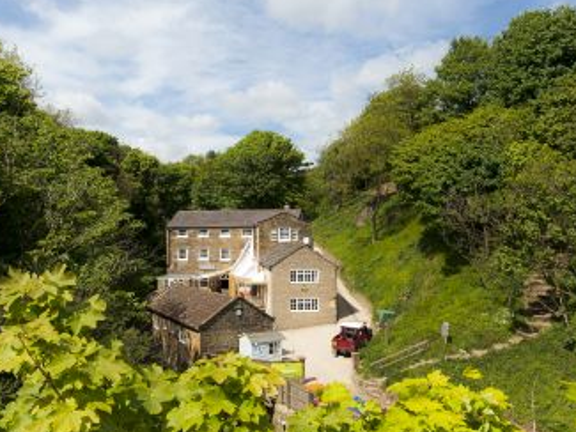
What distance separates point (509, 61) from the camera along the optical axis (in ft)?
128

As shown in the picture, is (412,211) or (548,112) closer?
(548,112)

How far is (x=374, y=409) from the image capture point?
15.2 feet

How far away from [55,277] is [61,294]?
0.18m

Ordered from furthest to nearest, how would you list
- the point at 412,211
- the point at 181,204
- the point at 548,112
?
the point at 181,204 > the point at 412,211 > the point at 548,112

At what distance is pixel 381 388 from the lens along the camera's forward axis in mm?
20883

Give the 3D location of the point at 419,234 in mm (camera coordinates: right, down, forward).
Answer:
(10586, 1585, 36797)

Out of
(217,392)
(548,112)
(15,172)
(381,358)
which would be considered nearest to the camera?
(217,392)

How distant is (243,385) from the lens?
130 inches

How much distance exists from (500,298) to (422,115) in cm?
2473

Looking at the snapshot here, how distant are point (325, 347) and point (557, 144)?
719 inches

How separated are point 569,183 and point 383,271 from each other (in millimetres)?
17794

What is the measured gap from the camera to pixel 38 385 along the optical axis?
2923 millimetres

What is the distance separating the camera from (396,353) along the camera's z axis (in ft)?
78.3

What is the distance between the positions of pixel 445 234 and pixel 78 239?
72.8ft

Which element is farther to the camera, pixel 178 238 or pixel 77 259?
pixel 178 238

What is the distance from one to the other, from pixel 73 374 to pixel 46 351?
24cm

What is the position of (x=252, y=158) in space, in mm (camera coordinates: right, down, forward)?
(-5280, -8042, 60936)

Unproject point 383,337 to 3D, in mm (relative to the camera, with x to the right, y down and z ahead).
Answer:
(5661, 7401, 26740)

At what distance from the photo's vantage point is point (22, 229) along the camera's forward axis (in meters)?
15.1

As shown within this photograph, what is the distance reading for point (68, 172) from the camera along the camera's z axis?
66.0ft

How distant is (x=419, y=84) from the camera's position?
48326mm

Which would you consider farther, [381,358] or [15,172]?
[381,358]
